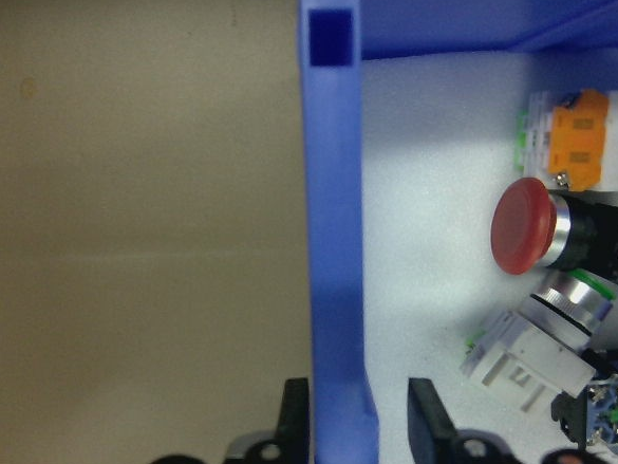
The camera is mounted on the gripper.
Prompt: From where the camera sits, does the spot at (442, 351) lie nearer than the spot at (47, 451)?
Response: yes

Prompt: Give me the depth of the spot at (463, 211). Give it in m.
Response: I'd estimate 0.208 meters.

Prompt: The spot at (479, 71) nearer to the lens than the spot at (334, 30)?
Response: no

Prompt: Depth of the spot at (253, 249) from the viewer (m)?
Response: I'd estimate 0.226 meters.

